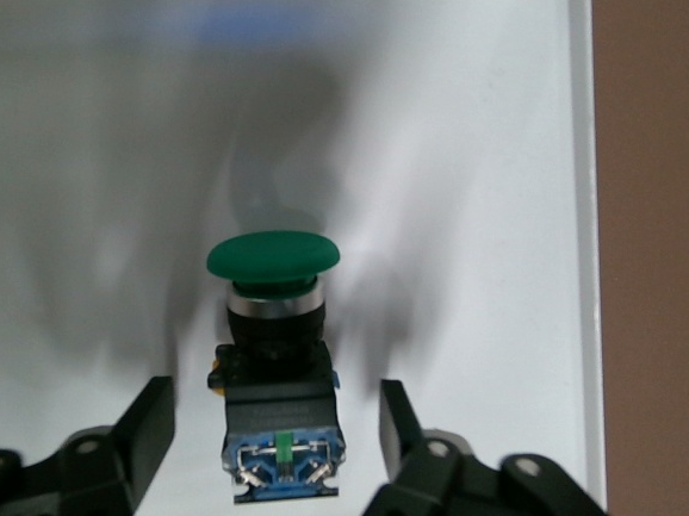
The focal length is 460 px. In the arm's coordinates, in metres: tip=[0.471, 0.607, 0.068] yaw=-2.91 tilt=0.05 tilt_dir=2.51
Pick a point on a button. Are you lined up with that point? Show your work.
Button: pixel (275, 302)
Going straight down, the gripper lands at: (280, 399)
Error right in the image ≈ 0.001 m
Error up in the image ≈ 0.047 m
Image right, in the arm's axes = (cos(yaw), sin(yaw)) = (cos(-2.91), sin(-2.91)) = (-0.973, -0.230)
Image up, in the arm's axes = (-sin(yaw), cos(yaw)) = (0.230, -0.973)
Move = error right × image right + error up × image up = 0.001 × (-0.973, -0.230) + 0.047 × (0.230, -0.973) = (0.010, -0.046) m
New position = tip + move = (0.471, 0.607) + (0.010, -0.046) = (0.481, 0.561) m
Length of the move = √(0.010² + (-0.046)²) = 0.047 m
Lined up (within 0.02 m)? 0.047 ≥ 0.02, so no
